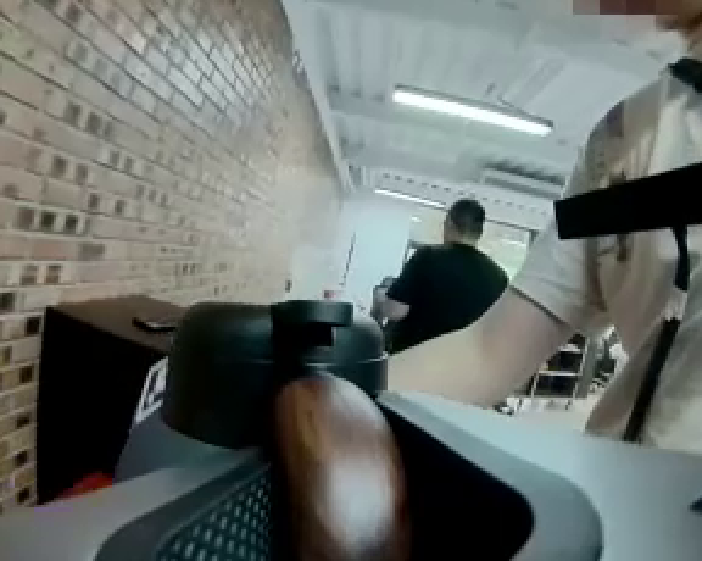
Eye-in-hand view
Query: Can you tell if the surface at (286, 101) is closer to the camera than the surface at (135, 220)?
1: Yes 2: No
Result: 2
Query: How far off is the surface at (525, 201) from whoever took this picture?
1: 16 feet 2: 151 feet 3: 34 feet 4: 71 feet
Result: 1
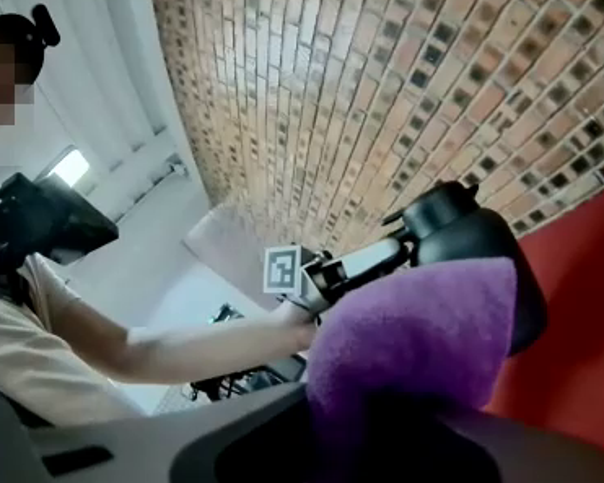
Query: Can you tell if the surface at (137, 145) is closer to the camera than the surface at (220, 145)?
1: No 2: Yes
Result: 1
Query: How far off is the surface at (464, 117) from whoever took this picture in feet?
Result: 2 feet
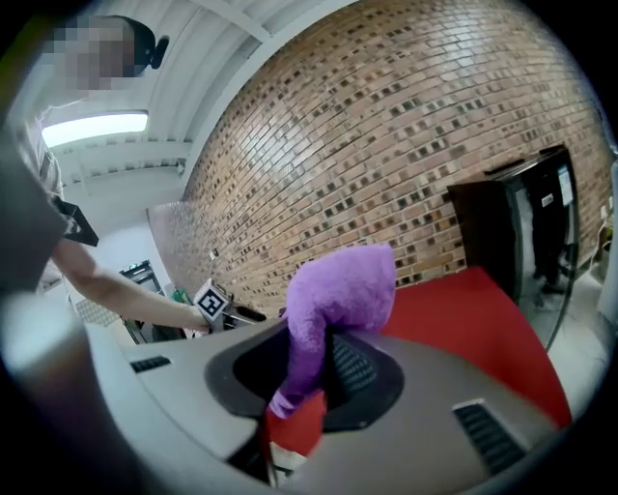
Query: Can you tell if the surface at (266, 312) is closer to the camera than the surface at (183, 311)?
1: No 2: Yes
Result: 1
Query: How far off is the surface at (233, 287) from whoever took this picture?
1: 6 feet 2: 19 feet 3: 10 feet 4: 3 feet
Result: 1
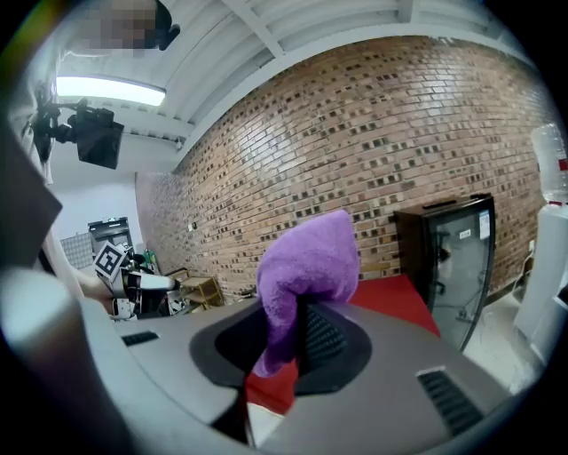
Query: Can you tell if the surface at (361, 188) is closer to the camera than the surface at (276, 291)?
1: No 2: Yes
Result: 1
Query: How far off is the surface at (171, 179) from whoever took this picture?
1: 26 feet 2: 6 feet 3: 3 feet 4: 13 feet
Result: 2
